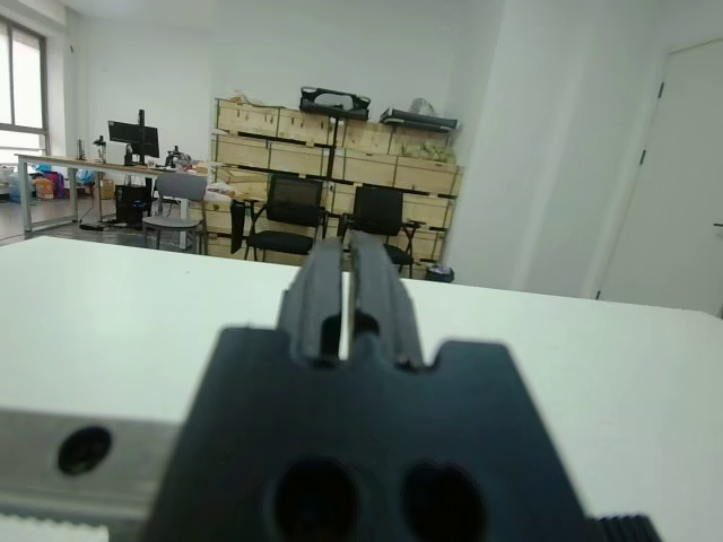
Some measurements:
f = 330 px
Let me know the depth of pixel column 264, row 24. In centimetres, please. 304.0 centimetres
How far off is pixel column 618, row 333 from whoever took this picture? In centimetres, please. 52.7 centimetres
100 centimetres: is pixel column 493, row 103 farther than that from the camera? yes
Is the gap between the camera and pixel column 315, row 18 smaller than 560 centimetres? yes
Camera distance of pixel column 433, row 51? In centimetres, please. 309.5 centimetres
